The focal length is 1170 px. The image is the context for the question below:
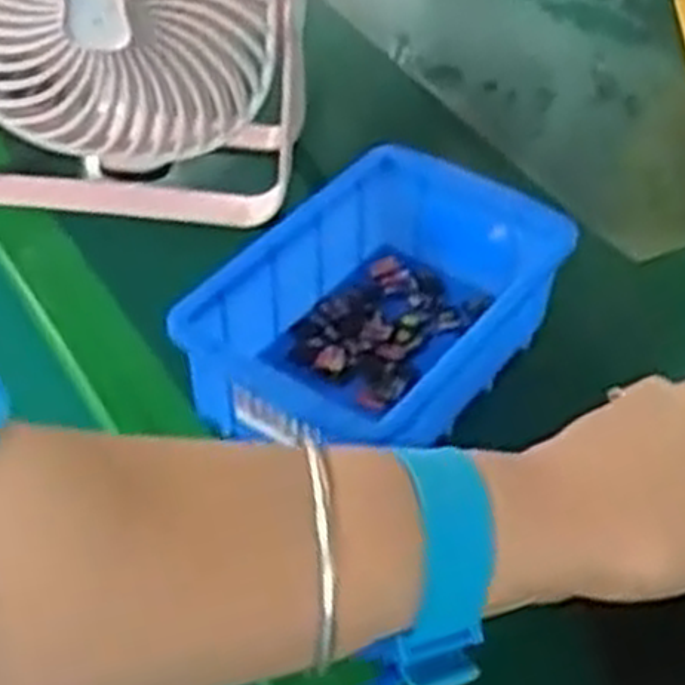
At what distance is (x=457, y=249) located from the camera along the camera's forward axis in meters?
0.515

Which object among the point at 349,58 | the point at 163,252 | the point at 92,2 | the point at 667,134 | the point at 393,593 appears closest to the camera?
the point at 393,593

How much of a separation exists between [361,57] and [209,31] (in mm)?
237

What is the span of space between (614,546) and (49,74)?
32.1 centimetres

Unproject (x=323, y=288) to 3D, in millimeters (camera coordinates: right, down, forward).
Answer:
(-8, -23, 492)

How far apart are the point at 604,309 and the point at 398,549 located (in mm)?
350

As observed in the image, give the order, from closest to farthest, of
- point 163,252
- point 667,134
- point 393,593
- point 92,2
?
point 393,593, point 92,2, point 163,252, point 667,134

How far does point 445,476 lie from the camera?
328 millimetres

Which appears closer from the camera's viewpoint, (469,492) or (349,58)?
(469,492)

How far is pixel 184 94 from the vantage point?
1.700ft

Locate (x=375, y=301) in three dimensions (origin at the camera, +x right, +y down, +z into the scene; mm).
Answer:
(14, -17, 490)

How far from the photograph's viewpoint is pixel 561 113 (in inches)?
24.79

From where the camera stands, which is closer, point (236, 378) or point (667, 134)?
point (236, 378)

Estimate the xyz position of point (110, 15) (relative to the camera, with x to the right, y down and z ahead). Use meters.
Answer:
(-0.095, -0.134, 0.476)

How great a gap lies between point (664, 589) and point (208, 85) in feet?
0.971

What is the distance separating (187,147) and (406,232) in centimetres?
11.2

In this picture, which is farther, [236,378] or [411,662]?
[236,378]

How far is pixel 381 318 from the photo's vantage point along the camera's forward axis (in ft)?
1.585

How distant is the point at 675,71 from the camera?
634mm

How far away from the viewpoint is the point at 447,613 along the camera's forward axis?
1.052 feet

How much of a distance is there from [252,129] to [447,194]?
0.414 ft

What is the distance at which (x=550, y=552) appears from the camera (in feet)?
1.073

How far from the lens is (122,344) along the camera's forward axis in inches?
21.56
